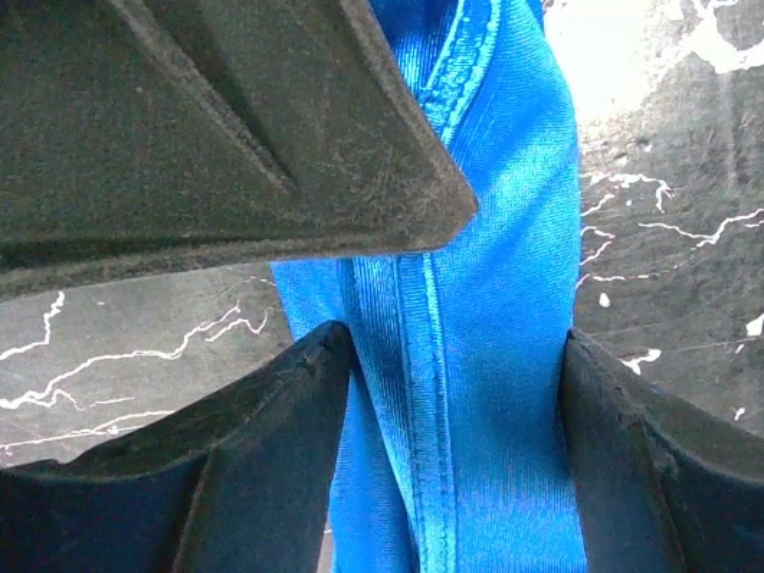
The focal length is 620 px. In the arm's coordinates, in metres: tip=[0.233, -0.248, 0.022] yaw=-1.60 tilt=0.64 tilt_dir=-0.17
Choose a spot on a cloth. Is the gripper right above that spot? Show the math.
Cloth: at (452, 514)
Going straight down, the gripper lands at: (450, 336)
Error right in the image ~ -0.002 m
Error up in the image ~ -0.028 m
Image right, in the arm's axes = (cos(yaw), sin(yaw)) = (cos(-1.60), sin(-1.60)) = (-0.029, -1.000)
Image up, in the arm's axes = (-sin(yaw), cos(yaw)) = (1.000, -0.029)
Move = error right * image right + error up * image up = -0.002 * (-0.029, -1.000) + (-0.028) * (1.000, -0.029) = (-0.028, 0.003) m
New position = tip + move = (0.233, -0.248) + (-0.028, 0.003) = (0.205, -0.245) m
Distance to move = sqrt((-0.028)**2 + 0.003**2) = 0.028 m
Lined up (within 0.02 m)? 0.028 >= 0.02, so no
